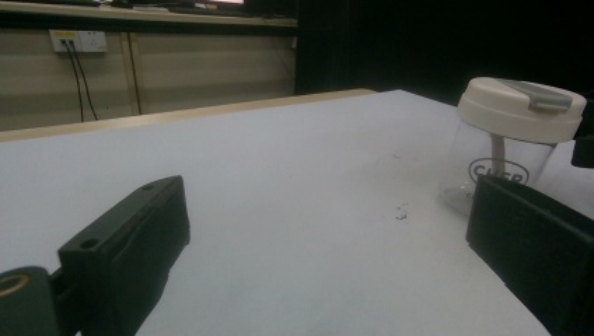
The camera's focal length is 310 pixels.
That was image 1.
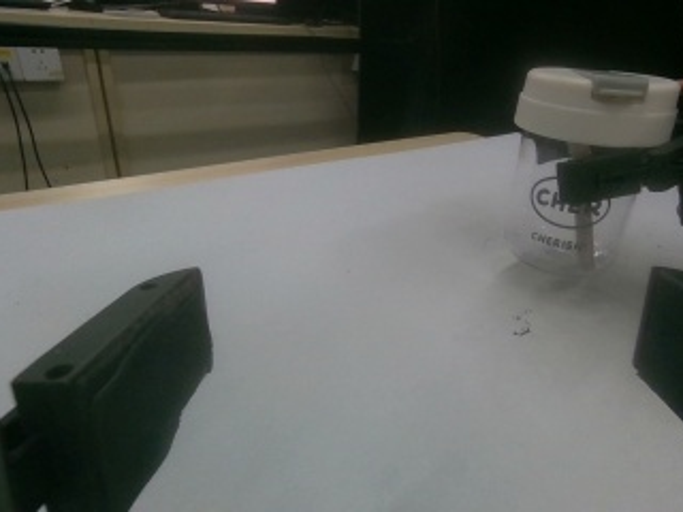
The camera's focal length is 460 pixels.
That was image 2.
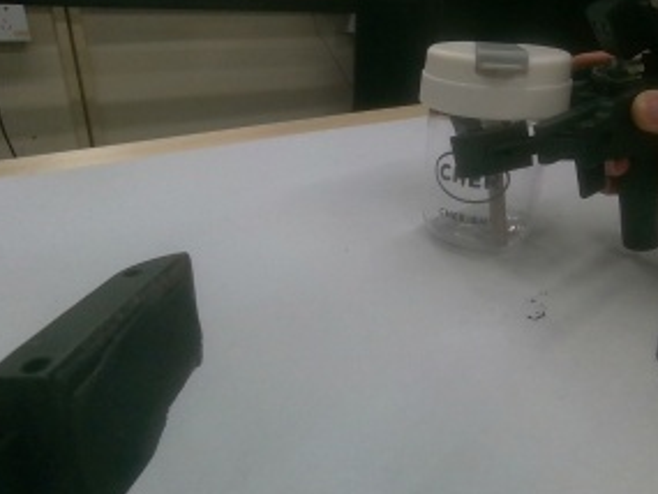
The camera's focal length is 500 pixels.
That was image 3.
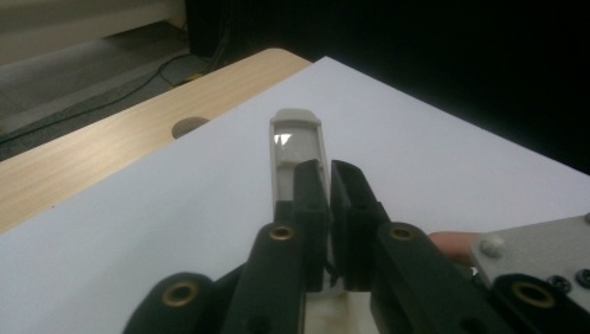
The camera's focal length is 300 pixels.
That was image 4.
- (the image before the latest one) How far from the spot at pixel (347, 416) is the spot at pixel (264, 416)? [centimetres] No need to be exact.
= 3
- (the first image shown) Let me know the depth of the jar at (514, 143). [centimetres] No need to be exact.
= 24
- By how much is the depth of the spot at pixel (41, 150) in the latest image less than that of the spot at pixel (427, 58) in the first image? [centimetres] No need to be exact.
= 61
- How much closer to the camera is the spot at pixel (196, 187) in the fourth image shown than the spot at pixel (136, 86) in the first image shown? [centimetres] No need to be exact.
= 111
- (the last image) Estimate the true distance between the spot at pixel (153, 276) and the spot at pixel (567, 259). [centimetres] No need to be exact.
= 22
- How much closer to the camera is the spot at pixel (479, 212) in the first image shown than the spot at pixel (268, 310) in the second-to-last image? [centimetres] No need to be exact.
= 17
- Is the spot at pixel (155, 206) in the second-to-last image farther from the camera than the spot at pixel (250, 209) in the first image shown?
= yep
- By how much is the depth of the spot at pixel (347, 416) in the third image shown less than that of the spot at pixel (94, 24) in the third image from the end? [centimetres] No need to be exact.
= 105
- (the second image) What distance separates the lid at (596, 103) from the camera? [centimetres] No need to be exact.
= 22
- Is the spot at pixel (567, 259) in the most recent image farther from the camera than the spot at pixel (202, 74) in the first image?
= nope
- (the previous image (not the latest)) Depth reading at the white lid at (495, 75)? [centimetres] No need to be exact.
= 24
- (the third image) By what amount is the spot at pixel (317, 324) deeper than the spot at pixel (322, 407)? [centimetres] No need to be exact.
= 5
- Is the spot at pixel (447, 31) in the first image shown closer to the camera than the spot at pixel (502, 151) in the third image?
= nope
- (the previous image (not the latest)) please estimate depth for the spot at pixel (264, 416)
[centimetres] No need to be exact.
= 20
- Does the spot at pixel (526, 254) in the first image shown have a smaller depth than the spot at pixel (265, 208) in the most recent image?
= yep
